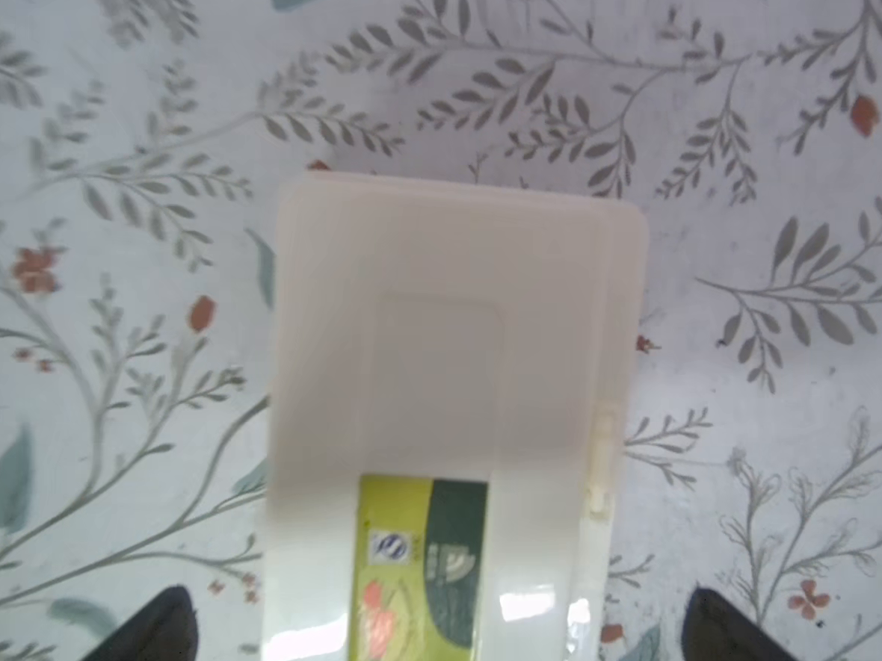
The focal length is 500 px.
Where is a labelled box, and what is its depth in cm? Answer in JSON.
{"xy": [450, 361], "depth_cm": 11.5}
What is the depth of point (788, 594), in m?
0.15
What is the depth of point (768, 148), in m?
0.14
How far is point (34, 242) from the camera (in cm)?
14.1
